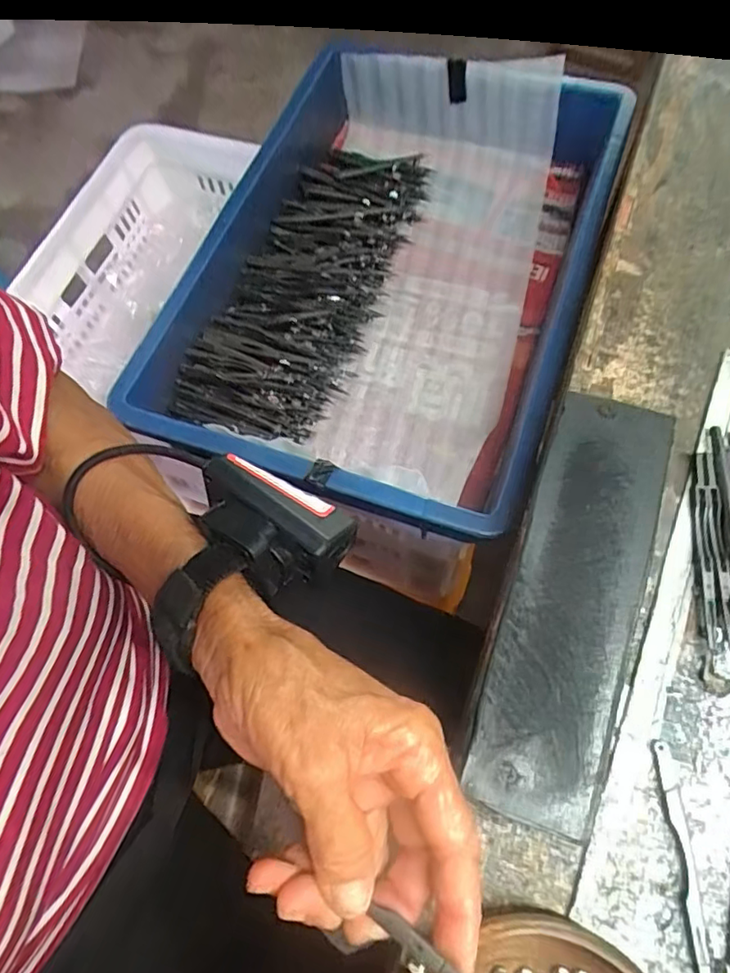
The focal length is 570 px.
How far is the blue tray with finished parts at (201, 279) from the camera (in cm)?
46.0
